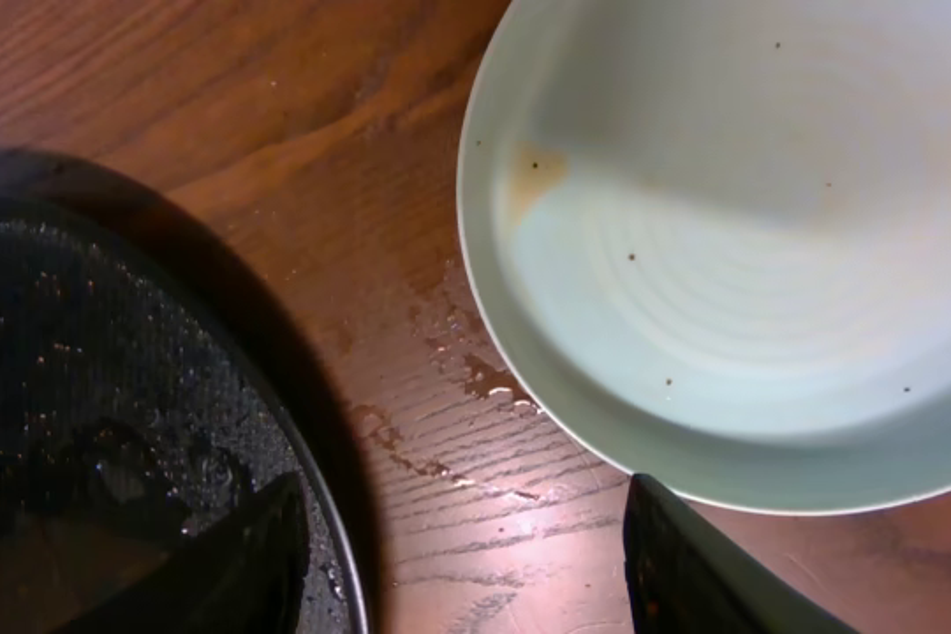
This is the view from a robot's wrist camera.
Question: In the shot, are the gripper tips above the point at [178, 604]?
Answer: Yes.

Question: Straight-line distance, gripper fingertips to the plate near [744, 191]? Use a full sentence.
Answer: The Euclidean distance from the gripper fingertips to the plate near [744, 191] is 141 millimetres.

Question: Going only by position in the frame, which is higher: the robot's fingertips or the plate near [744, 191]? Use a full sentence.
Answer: In the frame, the plate near [744, 191] appears higher than the robot's fingertips.

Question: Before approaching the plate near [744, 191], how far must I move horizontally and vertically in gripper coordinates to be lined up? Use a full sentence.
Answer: In the gripper's frame, pointing the fingers straight at the plate near [744, 191] calls for a shift of 88 millimetres to the right and 33 millimetres up.

